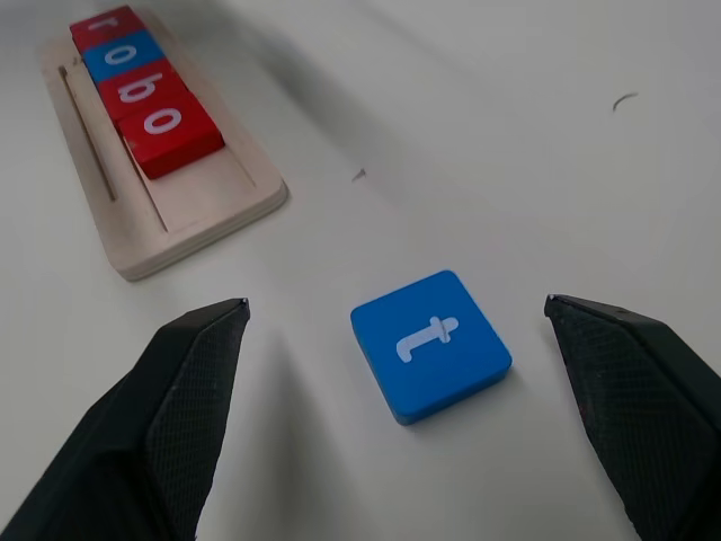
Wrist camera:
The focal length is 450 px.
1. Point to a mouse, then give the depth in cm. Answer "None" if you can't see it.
None
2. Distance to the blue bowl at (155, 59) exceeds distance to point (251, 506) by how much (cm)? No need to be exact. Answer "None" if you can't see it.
None
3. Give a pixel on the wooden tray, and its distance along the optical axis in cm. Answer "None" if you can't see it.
(192, 220), 15cm
